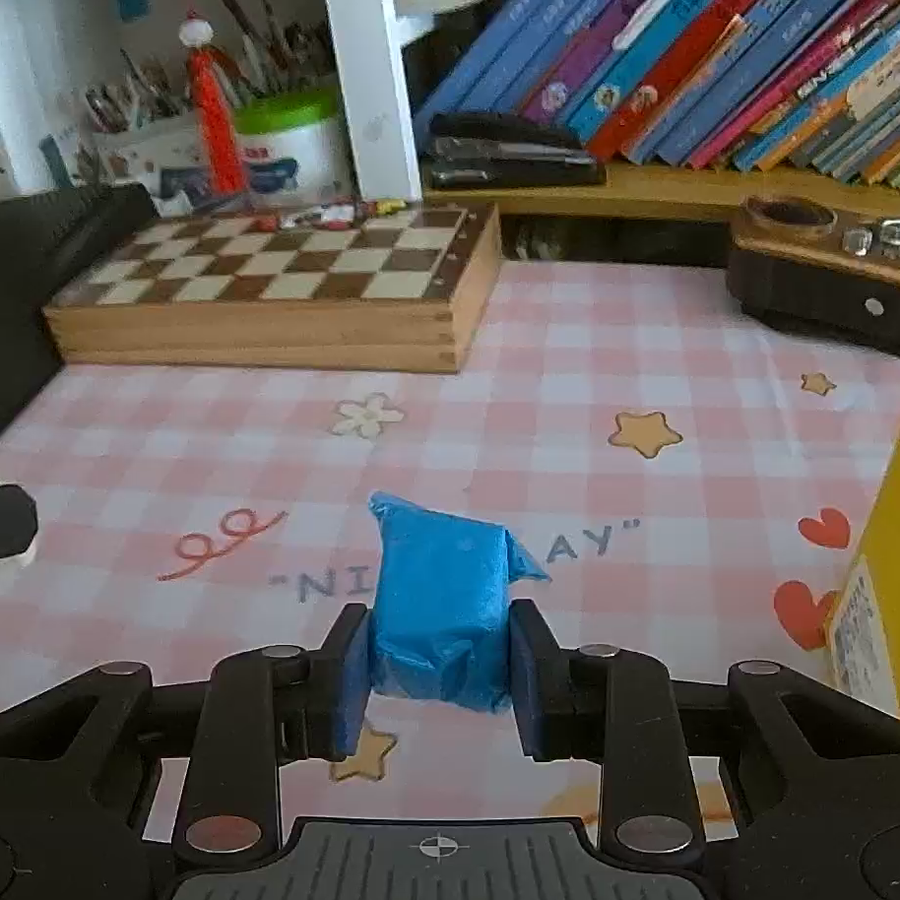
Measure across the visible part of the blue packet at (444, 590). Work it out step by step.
True size ≈ 3.6 cm
Opposite edges: (415, 698), (465, 517)
Size in the image = √((465 − 415)² + (698 − 517)²) = 188 px
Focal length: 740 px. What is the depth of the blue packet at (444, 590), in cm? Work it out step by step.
Depth = focal length × true size ÷ size in the image = 740 × 3.6 ÷ 188 = 14.2 cm
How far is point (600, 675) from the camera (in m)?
0.09
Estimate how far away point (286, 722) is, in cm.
8.9
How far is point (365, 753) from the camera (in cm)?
23.6
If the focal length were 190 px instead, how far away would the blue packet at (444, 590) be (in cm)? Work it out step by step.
Depth = focal length × true size ÷ size in the image = 190 × 3.6 ÷ 188 = 3.6 cm
